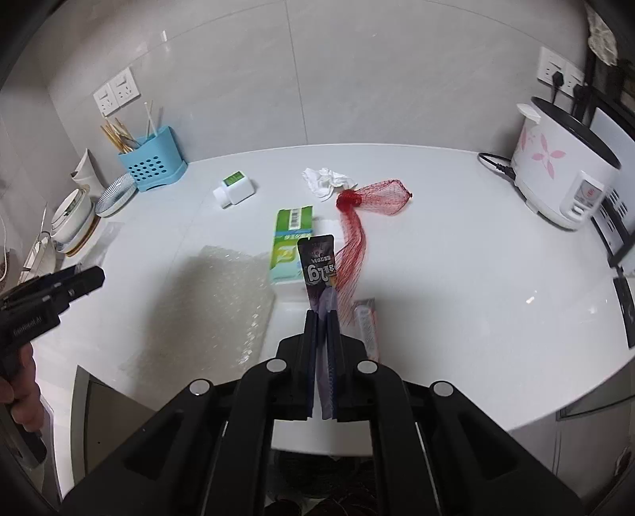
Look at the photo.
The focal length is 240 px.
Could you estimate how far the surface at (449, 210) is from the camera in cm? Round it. Approximately 36 cm
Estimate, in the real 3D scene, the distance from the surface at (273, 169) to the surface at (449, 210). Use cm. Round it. Approximately 35 cm
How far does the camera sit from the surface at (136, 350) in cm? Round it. Approximately 27 cm
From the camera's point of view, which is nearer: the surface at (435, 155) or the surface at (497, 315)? The surface at (497, 315)
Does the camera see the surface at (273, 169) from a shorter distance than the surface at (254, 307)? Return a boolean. False
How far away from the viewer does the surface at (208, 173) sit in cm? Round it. Approximately 50 cm
